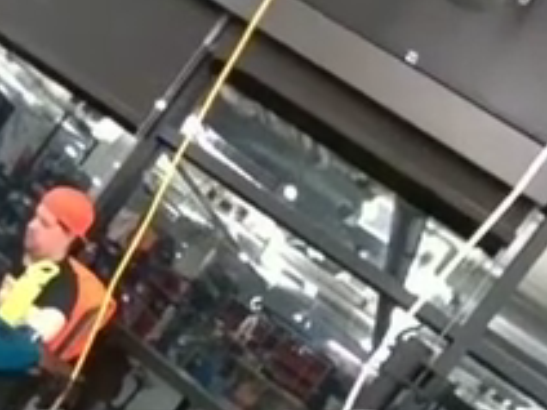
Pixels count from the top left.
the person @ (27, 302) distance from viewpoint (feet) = 8
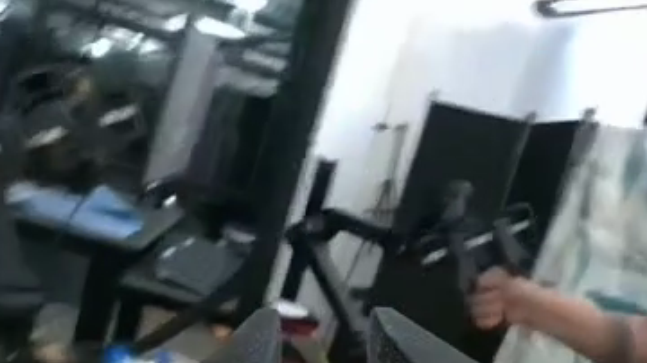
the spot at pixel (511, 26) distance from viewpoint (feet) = 11
